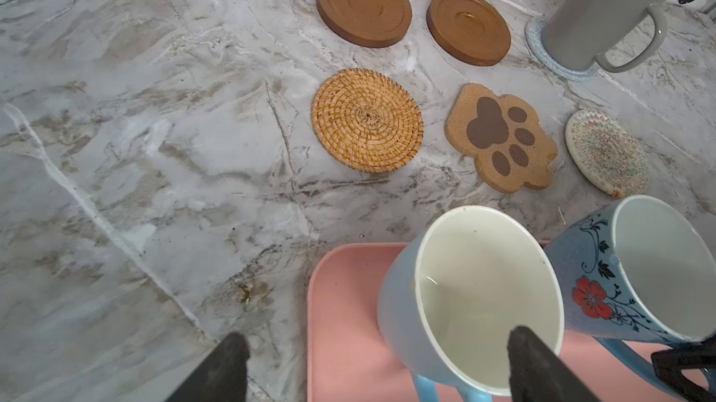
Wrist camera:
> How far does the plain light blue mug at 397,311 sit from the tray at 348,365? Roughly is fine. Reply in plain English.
Close to 0.08m.
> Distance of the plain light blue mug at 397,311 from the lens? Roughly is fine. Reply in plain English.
Depth: 0.19m.
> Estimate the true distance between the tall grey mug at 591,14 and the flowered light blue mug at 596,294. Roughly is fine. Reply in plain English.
approx 0.31m
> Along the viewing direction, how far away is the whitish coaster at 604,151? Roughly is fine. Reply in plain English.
Estimated at 0.39m.
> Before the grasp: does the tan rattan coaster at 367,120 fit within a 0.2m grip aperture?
yep
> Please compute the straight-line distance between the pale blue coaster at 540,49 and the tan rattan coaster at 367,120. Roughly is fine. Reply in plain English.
roughly 0.27m
